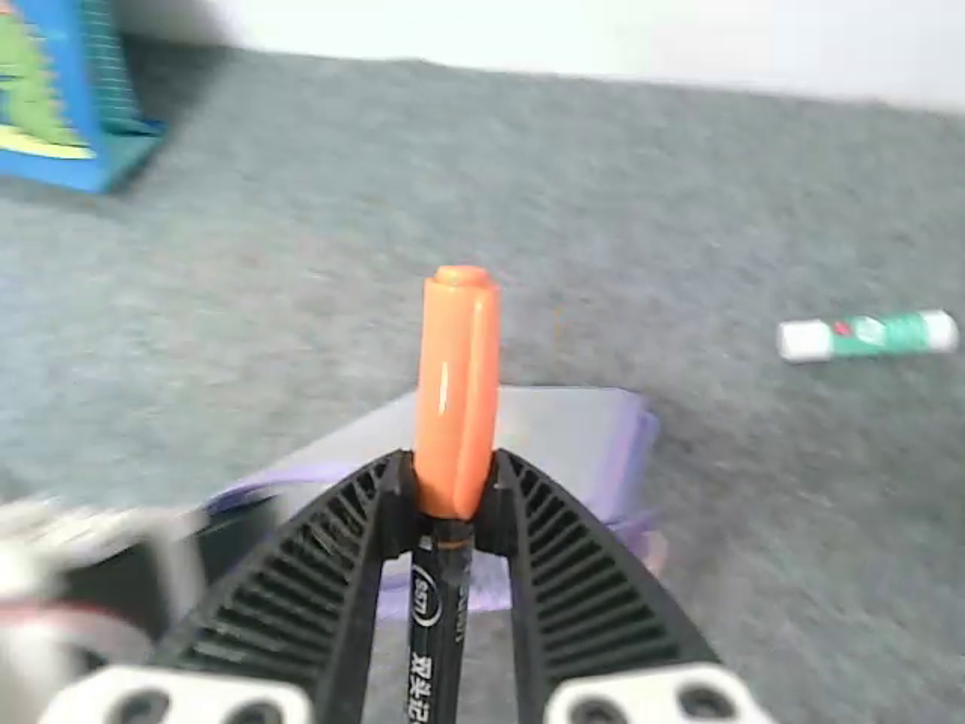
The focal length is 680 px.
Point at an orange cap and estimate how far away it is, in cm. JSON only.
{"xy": [460, 377], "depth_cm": 11.8}
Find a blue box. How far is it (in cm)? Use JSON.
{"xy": [62, 91], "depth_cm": 48.9}
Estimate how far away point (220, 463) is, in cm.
41.6
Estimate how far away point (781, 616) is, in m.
0.324
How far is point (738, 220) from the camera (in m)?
0.418
